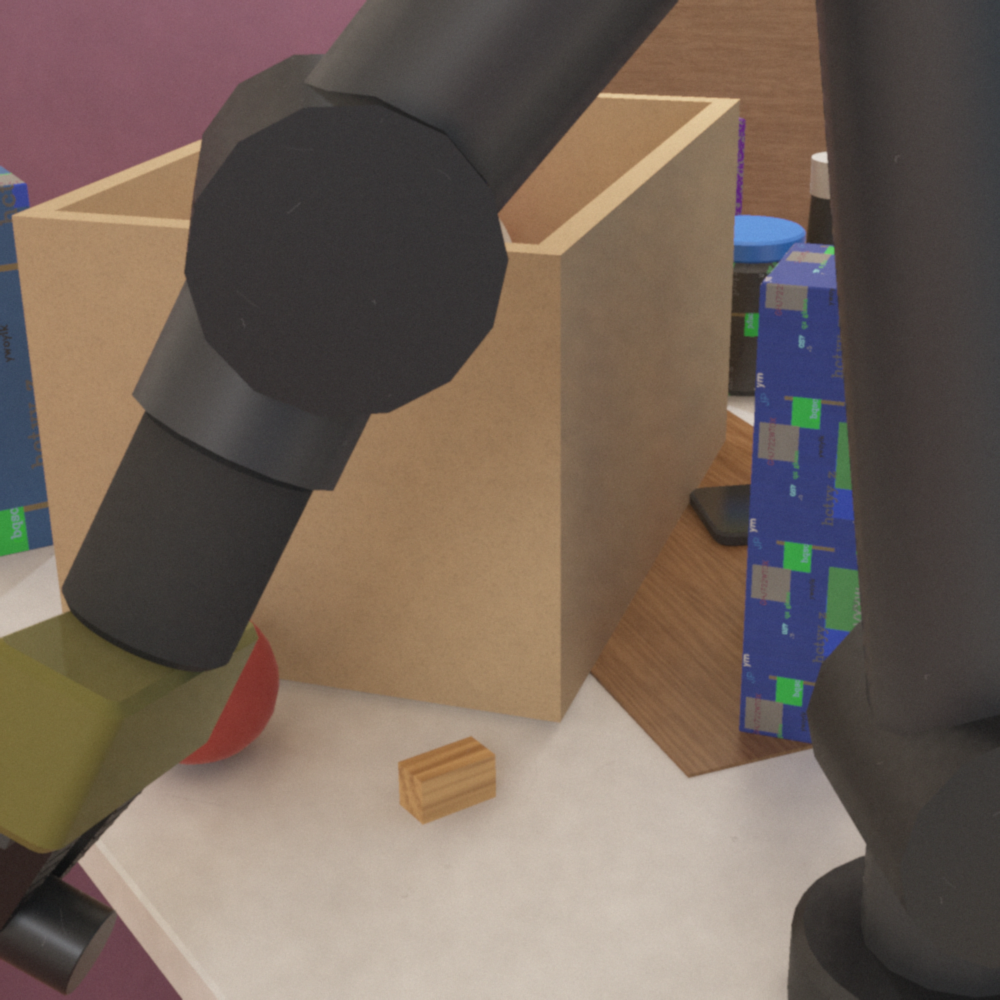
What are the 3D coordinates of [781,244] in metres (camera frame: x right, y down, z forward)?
(0.190, -0.173, 1.148)

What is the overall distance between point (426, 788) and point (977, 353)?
1.083 ft

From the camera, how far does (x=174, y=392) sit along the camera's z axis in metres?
0.473

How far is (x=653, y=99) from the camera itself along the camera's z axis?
3.377 feet

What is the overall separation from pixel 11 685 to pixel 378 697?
37.2 centimetres

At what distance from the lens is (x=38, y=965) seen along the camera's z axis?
51.1cm

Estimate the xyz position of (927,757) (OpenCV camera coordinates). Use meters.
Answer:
(0.129, 0.078, 0.513)

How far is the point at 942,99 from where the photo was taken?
0.437m

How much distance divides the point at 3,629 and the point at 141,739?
42.9 centimetres

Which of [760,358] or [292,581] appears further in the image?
[292,581]

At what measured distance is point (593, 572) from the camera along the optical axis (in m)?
0.809

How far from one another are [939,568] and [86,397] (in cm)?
44.7

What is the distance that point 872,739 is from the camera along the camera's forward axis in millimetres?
540

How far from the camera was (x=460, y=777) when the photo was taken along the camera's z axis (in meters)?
0.712

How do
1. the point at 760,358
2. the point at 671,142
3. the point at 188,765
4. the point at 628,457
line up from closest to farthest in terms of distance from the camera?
the point at 760,358
the point at 188,765
the point at 628,457
the point at 671,142

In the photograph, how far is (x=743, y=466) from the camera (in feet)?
3.504

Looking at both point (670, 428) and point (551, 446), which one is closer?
point (551, 446)

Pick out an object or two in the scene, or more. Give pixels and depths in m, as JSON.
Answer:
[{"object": "block", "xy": [447, 779], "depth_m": 0.709}]
